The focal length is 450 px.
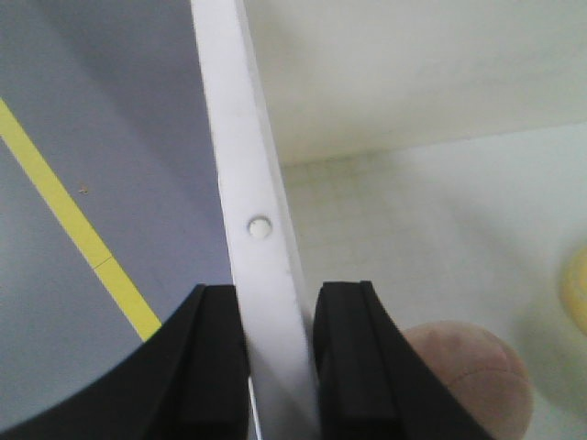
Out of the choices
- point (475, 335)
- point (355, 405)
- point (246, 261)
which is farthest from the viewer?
point (475, 335)

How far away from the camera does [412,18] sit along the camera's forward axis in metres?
0.249

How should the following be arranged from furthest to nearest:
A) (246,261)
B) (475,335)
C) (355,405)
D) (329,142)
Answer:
(329,142)
(475,335)
(246,261)
(355,405)

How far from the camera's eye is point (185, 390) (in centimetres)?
7.8

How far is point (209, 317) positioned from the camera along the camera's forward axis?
0.098 m

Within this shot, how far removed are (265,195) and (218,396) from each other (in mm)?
52

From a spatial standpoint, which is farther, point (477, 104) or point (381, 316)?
point (477, 104)

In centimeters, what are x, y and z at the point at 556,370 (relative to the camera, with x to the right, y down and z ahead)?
(18.7, 11.7, 31.2)

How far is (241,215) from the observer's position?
113 millimetres

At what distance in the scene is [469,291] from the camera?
0.333 metres

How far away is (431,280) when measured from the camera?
0.337m

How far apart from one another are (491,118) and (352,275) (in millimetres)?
169

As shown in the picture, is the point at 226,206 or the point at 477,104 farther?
the point at 477,104

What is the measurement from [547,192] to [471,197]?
0.061 metres

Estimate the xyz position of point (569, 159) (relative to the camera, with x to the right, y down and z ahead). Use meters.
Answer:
(0.238, -0.034, 0.379)

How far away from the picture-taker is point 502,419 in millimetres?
239

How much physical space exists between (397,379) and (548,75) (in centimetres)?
31.5

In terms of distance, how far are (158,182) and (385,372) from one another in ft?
3.240

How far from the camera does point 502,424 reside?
239 mm

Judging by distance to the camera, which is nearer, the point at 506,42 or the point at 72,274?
the point at 506,42

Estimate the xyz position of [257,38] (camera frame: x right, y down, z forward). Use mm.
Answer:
(-14, -87, 244)

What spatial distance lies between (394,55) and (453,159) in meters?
0.142

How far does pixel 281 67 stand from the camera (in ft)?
0.868
